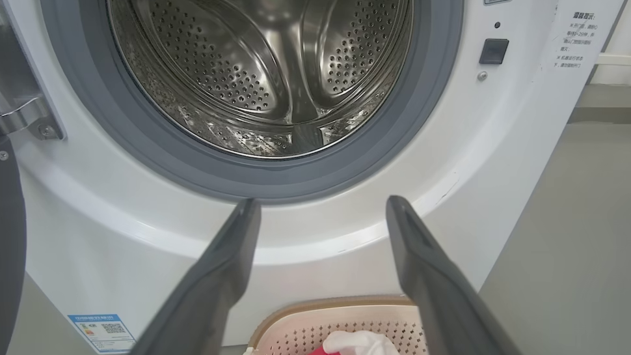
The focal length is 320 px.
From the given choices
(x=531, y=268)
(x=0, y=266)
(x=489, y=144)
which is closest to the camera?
(x=0, y=266)

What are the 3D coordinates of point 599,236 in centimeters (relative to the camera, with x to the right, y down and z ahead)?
(75.4, 15.6, 80.1)

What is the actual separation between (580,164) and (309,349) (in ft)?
3.802

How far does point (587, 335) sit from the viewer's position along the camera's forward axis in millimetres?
582

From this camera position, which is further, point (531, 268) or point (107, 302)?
point (531, 268)

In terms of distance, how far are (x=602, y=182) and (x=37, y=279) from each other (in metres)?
1.440

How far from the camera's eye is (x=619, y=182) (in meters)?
1.011

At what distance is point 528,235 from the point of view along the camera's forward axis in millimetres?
781

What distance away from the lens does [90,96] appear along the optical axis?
280mm

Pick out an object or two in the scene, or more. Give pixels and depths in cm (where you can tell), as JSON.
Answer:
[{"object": "steel drum", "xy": [257, 50]}, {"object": "door hinge", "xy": [3, 57], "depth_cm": 23.6}]

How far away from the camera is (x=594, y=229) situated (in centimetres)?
81.9

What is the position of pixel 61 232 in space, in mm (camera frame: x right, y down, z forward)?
(-276, 60, 343)

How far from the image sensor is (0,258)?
0.233m

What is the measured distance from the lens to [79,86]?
0.274 meters

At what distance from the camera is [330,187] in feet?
1.242

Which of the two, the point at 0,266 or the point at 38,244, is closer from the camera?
the point at 0,266

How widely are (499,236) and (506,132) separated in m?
0.144

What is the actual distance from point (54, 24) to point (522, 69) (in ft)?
1.304
